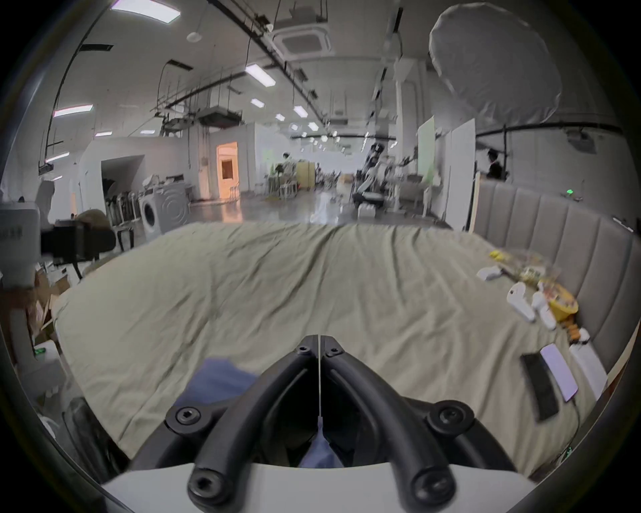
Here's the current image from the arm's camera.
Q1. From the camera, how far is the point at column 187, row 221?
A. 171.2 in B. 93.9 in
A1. B

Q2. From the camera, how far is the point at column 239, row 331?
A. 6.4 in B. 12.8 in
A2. B

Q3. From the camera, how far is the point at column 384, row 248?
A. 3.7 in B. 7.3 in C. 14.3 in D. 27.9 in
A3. D

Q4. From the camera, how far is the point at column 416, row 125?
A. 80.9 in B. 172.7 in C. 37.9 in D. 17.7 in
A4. B

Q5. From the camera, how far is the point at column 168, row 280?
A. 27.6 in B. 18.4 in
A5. B

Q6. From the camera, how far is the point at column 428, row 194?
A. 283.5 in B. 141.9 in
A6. B

